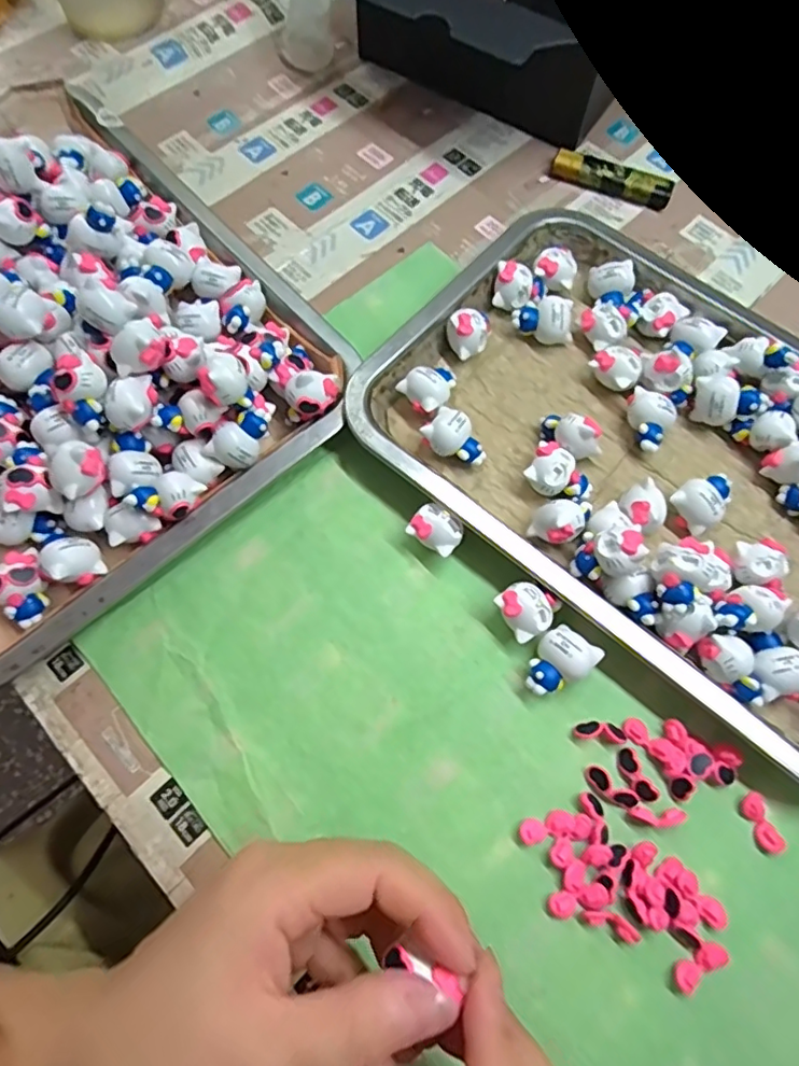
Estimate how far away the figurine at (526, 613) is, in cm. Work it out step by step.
Endpoints: (514, 583), (544, 633)
Actual size ≈ 2.8 cm
Size in pixels = sqrt((544 - 514)^2 + (633 - 583)^2) = 58 px
Focal length ≈ 600 px
Distance = focal length * actual size / size in pixels = 600 * 2.8 / 58 = 29.0 cm
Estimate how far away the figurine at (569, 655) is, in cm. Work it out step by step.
Endpoints: (578, 634), (537, 695)
Actual size ≈ 3.4 cm
Size in pixels = sqrt((578 - 537)^2 + (695 - 634)^2) = 73 px
Distance = focal length * actual size / size in pixels = 600 * 3.4 / 73 = 27.9 cm
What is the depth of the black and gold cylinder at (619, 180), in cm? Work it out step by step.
Endpoints: (552, 159), (671, 196)
Actual size ≈ 8.2 cm
Size in pixels = sqrt((671 - 552)^2 + (196 - 159)^2) = 125 px
Distance = focal length * actual size / size in pixels = 600 * 8.2 / 125 = 39.4 cm
